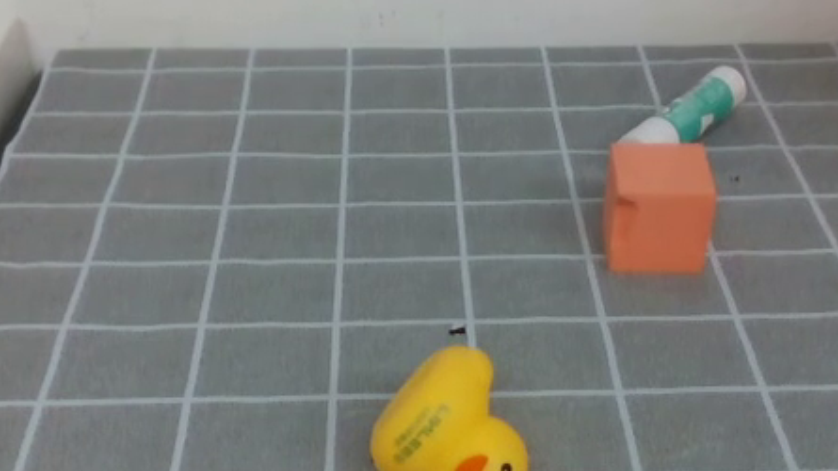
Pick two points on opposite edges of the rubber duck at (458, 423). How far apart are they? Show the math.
Physical span ≈ 4.3 cm
Edge pixels: (395, 396), (526, 453)
Apparent span = √((526 − 395)² + (453 − 396)²) = 143 px
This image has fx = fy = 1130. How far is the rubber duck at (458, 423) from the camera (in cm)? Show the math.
Depth = focal length × physical span ÷ apparent span = 1130 × 4.3 ÷ 143 = 34.0 cm
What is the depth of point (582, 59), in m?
0.581
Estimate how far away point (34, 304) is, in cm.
42.5
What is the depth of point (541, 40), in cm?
59.2
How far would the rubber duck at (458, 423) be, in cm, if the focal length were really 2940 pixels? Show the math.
Depth = focal length × physical span ÷ apparent span = 2940 × 4.3 ÷ 143 = 88.4 cm
